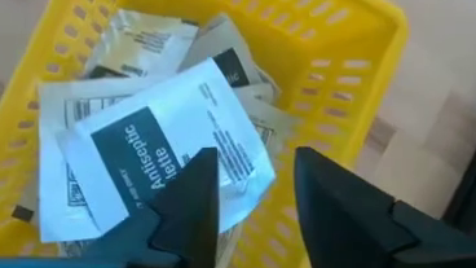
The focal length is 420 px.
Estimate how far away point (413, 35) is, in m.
0.22
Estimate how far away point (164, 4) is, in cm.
18.8
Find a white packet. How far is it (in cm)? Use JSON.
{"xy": [128, 146], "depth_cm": 13.2}
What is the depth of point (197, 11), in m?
0.19
